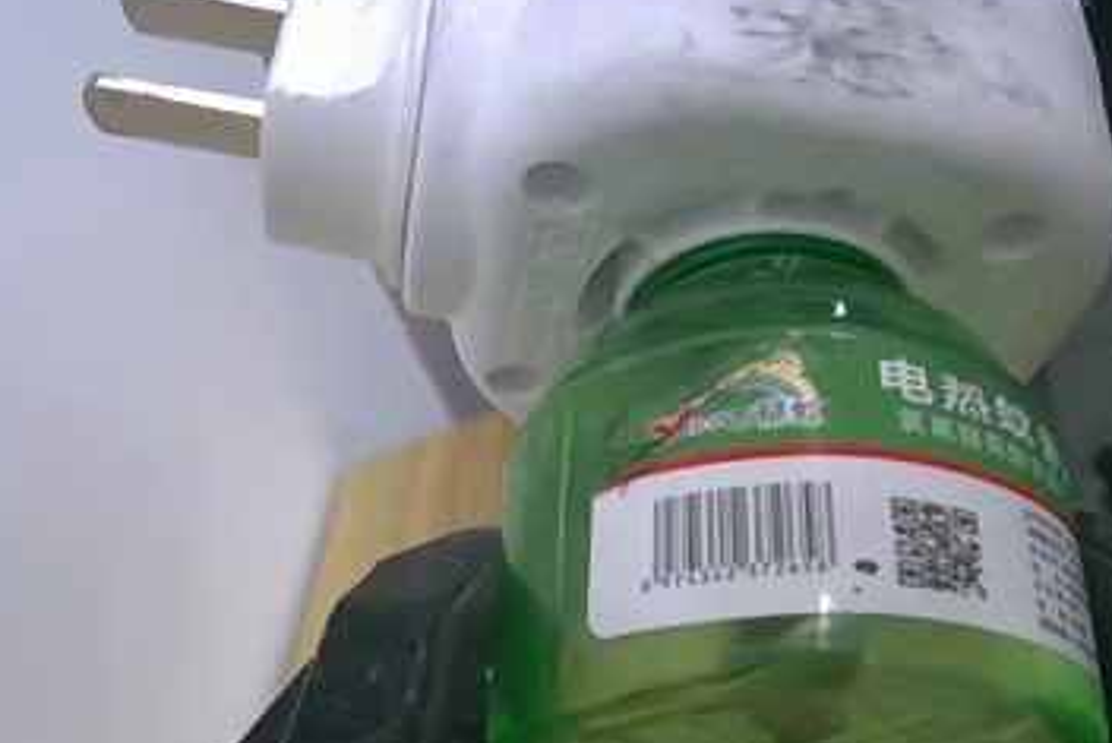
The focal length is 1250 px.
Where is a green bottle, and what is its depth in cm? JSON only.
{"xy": [794, 633], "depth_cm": 6.8}
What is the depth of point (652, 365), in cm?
8.0
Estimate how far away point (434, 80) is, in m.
0.09
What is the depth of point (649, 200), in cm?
8.7
